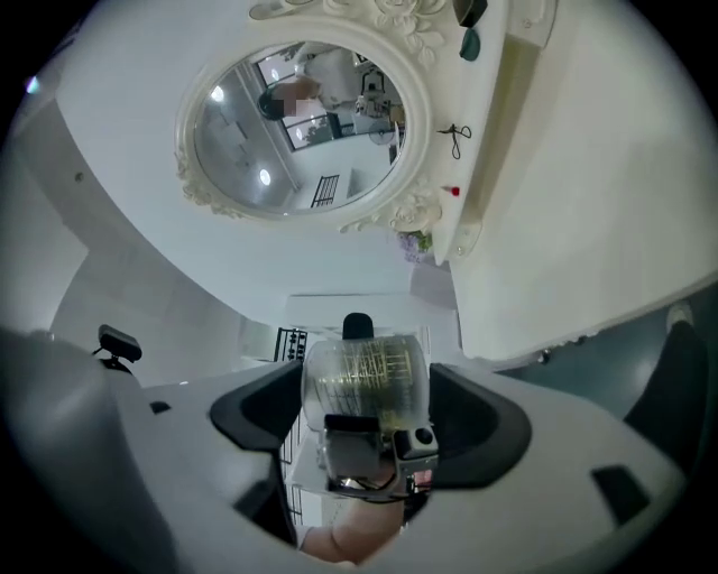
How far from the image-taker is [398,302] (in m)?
1.176

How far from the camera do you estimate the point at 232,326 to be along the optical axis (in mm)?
3628

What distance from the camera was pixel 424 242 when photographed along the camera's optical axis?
55.6cm

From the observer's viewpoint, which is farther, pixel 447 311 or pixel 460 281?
pixel 447 311

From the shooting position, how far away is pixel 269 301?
1.562 meters

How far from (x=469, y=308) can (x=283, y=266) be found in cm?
88.7

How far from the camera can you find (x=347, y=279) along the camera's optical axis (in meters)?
1.012

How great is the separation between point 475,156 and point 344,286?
97.6cm

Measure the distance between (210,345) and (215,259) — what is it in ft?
12.180

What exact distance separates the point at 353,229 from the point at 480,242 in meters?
0.377

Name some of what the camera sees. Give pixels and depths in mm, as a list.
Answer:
- bottle [365,381]: 78 mm

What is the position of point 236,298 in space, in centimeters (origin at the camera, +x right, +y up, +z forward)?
(-138.2, -16.3, 160.5)

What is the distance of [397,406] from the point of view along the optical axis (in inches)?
2.92

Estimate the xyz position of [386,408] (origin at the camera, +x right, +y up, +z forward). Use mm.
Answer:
(12, -63, 74)

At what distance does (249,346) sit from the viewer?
363.8 cm

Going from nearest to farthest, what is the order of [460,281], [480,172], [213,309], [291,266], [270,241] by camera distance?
[480,172] → [460,281] → [270,241] → [291,266] → [213,309]

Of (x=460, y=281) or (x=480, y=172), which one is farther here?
(x=460, y=281)

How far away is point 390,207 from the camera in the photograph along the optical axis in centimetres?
46.1
